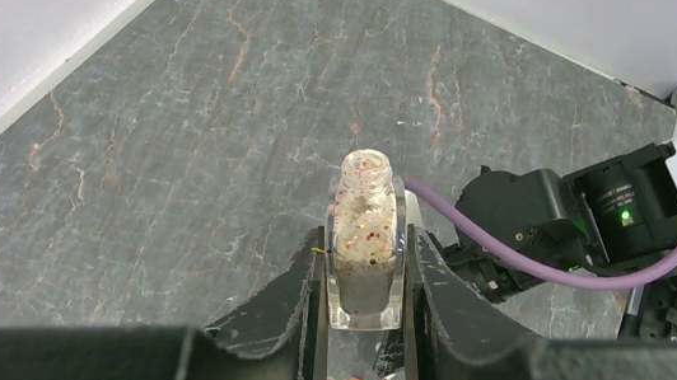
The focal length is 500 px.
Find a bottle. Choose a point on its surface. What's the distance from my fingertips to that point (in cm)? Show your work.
Where the fingertips would meet: pixel (370, 239), depth ~ 14.9 cm
Bottle: pixel (367, 207), depth ~ 12.2 cm
Ahead = object depth - fingertip depth = 12.2 - 14.9 = -2.7 cm
Right of the fingertips ~ -0.1 cm
Down from the fingertips ~ -1.1 cm
Straight-line distance = sqrt(ahead**2 + right**2 + down**2) = sqrt((-2.7)**2 + (-0.1)**2 + (-1.1)**2) = 2.9 cm
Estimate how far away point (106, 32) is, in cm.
64.2
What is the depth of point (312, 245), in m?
0.13
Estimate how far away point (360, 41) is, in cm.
68.6
